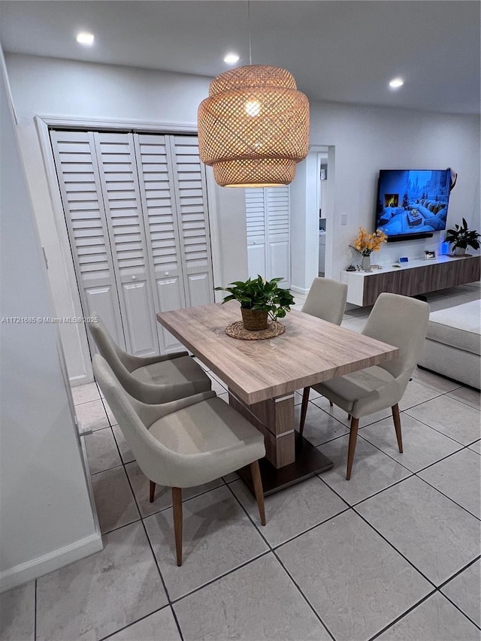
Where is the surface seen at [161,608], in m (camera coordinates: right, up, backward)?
(-0.31, -1.11, -1.37)

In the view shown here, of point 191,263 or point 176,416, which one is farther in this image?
point 191,263

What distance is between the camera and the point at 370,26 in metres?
2.35

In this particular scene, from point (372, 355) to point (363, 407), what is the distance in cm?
35

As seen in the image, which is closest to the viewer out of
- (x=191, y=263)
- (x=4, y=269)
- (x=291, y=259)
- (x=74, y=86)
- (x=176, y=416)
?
(x=4, y=269)

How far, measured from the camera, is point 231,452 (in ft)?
4.84

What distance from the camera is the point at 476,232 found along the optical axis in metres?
5.73

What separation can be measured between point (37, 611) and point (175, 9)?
300cm

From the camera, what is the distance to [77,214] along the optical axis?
290 cm

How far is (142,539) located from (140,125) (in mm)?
2937

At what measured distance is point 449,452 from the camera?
6.98 feet

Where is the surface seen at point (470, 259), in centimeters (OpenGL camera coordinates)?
(346, 92, -536)

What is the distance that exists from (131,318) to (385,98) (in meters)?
3.81

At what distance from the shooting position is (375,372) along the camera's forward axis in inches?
84.0

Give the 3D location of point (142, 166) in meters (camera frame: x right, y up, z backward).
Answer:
(-0.84, 1.32, -3.04)

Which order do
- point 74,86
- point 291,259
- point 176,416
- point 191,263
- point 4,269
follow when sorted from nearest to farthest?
point 4,269, point 176,416, point 74,86, point 191,263, point 291,259

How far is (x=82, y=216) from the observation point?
292cm

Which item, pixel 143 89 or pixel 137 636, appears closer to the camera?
pixel 137 636

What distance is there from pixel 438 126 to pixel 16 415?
6.11 meters

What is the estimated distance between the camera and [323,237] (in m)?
6.01

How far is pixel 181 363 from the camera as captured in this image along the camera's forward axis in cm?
238

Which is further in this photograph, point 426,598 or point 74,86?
point 74,86

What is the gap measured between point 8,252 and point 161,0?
169 cm
